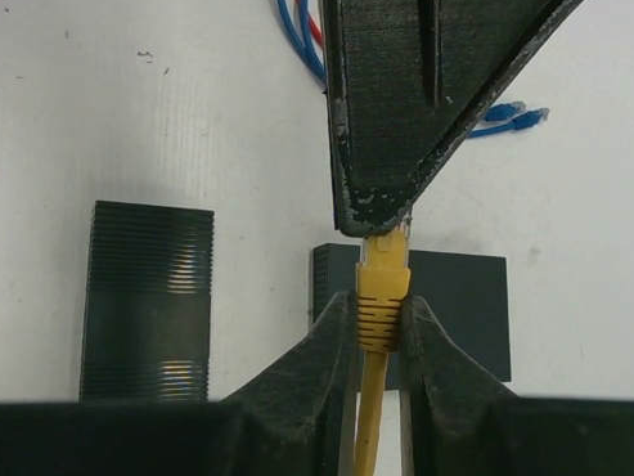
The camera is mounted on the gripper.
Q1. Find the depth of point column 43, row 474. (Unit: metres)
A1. 0.033 metres

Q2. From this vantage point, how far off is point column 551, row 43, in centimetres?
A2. 54.2 centimetres

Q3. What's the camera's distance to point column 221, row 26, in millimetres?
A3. 401 millimetres

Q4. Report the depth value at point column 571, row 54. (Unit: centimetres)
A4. 55.3 centimetres

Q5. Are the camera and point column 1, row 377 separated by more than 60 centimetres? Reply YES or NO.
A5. NO

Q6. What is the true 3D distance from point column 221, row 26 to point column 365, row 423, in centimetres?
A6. 33.6 centimetres

